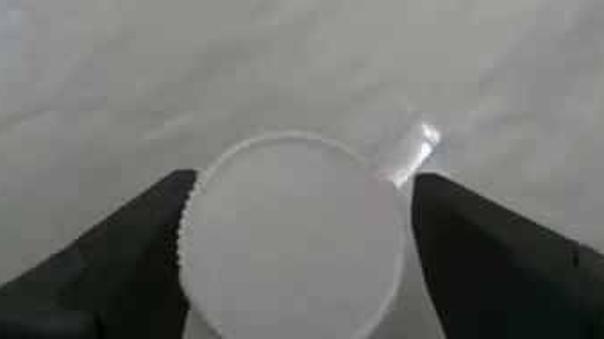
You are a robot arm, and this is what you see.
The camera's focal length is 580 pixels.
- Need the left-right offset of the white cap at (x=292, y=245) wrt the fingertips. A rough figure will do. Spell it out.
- Five millimetres left.
